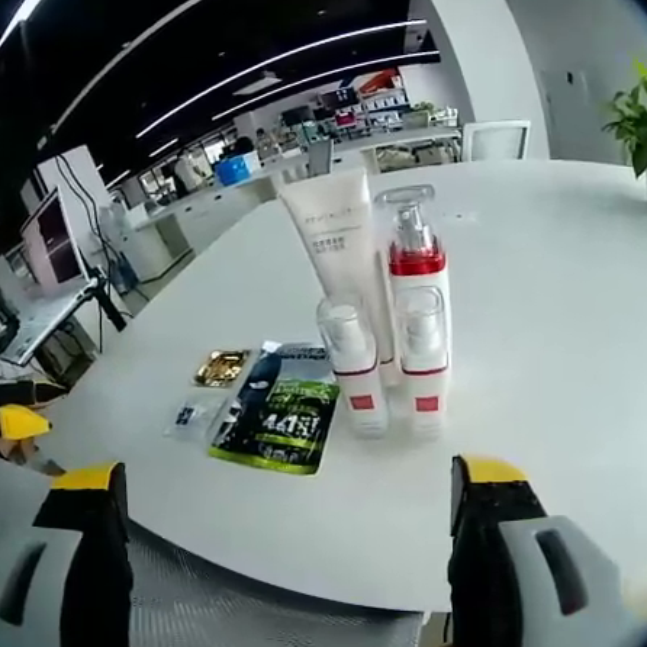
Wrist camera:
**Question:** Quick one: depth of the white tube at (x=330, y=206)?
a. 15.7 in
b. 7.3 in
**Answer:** b.

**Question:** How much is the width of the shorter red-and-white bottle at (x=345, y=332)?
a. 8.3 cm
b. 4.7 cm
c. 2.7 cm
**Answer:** c.

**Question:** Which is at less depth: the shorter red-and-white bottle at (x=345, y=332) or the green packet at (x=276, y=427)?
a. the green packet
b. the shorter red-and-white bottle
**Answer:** b.

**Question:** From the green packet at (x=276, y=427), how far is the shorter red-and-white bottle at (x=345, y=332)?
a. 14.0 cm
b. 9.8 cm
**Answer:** a.

